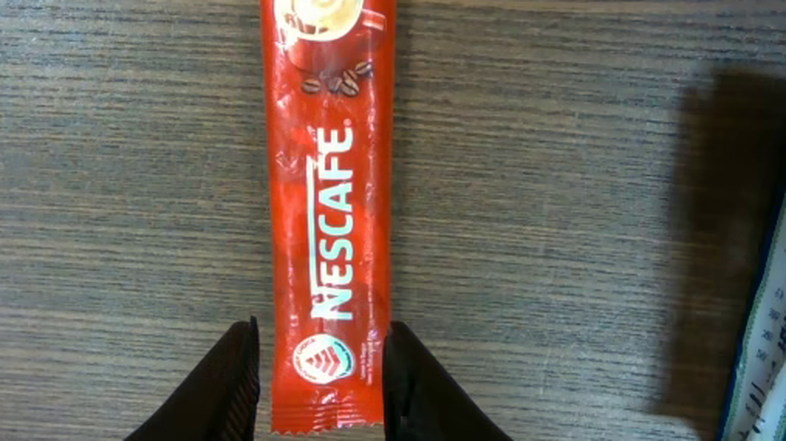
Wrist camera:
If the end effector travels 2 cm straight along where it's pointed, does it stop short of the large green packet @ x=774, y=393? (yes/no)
no
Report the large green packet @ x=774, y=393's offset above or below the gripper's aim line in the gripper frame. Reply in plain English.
In the tool frame, the vertical correction needed to align with the large green packet @ x=774, y=393 is 2.2 cm down.
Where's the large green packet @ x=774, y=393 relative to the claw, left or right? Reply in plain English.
To center on the large green packet @ x=774, y=393, the arm must translate right.
